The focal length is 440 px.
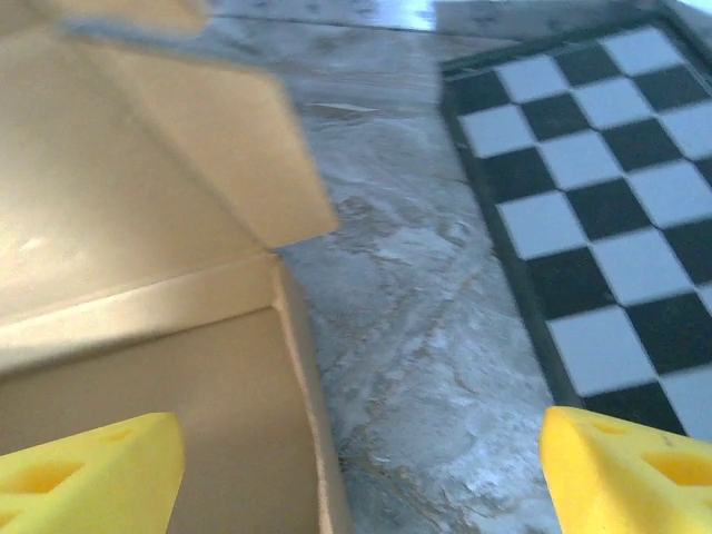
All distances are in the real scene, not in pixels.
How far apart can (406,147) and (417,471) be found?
9.45 inches

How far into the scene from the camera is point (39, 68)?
11.8 cm

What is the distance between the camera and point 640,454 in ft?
0.229

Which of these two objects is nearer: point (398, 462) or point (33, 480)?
point (33, 480)

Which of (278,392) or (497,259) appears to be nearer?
(278,392)

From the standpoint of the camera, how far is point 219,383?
28.0cm

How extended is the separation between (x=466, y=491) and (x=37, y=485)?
0.712 ft

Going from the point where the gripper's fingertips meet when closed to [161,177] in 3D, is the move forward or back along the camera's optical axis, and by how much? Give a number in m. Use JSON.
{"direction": "forward", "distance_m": 0.076}

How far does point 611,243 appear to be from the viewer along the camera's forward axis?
0.810 feet

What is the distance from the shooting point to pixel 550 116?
29.6 centimetres

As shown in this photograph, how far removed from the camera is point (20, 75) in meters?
0.119

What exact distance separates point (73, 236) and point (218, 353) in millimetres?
124

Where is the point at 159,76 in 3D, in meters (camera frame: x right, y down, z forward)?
(-0.057, -0.055, 0.123)

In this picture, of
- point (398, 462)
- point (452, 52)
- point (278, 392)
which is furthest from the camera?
point (452, 52)

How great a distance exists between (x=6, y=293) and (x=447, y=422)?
250mm

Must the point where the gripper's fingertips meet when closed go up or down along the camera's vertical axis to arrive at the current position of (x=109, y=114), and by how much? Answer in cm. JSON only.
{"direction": "up", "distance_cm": 8.4}

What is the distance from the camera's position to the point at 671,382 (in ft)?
0.685

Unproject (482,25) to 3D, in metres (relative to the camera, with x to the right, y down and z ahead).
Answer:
(0.115, -0.223, 0.397)

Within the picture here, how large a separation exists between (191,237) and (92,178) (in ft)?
0.186

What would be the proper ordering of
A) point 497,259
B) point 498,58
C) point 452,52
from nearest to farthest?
point 497,259 < point 498,58 < point 452,52

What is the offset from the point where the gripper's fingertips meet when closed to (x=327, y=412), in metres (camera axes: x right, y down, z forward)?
(-0.019, 0.052, 0.170)

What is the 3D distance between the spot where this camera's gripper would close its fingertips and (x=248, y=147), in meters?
0.106

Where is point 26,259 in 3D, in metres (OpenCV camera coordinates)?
(-0.155, -0.004, 0.201)

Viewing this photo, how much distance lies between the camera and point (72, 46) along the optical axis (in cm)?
11.5

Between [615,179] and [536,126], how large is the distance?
0.206 ft

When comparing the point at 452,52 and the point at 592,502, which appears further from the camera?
the point at 452,52

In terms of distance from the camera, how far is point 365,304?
296 millimetres
